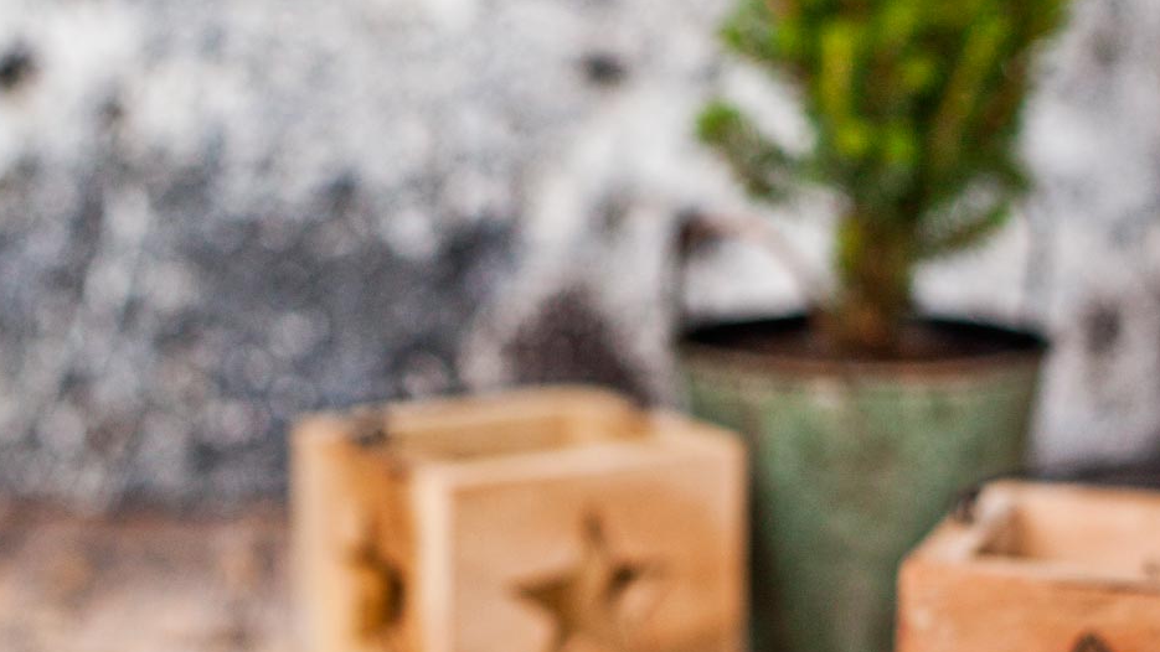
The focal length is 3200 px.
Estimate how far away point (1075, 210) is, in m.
1.242
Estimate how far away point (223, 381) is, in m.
1.270
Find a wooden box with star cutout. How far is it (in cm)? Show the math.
Position in the image: (525, 574)
Opposite edges: (297, 543), (743, 601)
Size in the image = sqrt((743 - 297)^2 + (601 - 543)^2) = 450 px
Actual size: about 13.3 cm
Depth = focal length * actual size / size in the image = 3200 * 13.3 / 450 = 94.6 cm
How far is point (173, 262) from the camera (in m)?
1.262
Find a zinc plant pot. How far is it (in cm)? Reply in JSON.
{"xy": [852, 465], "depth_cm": 99.7}
